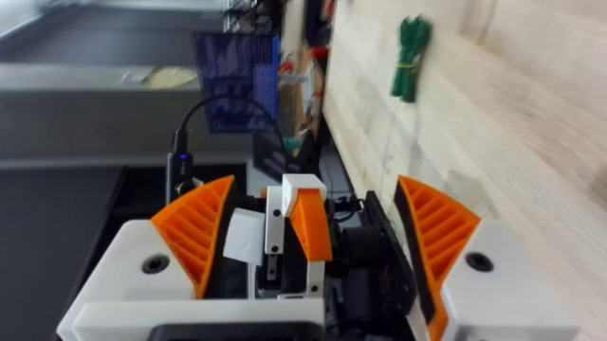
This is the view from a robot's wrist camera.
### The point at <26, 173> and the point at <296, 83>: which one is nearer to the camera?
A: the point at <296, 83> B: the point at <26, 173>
A

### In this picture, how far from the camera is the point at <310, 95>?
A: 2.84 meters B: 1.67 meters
B

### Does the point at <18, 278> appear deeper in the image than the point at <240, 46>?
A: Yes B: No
A

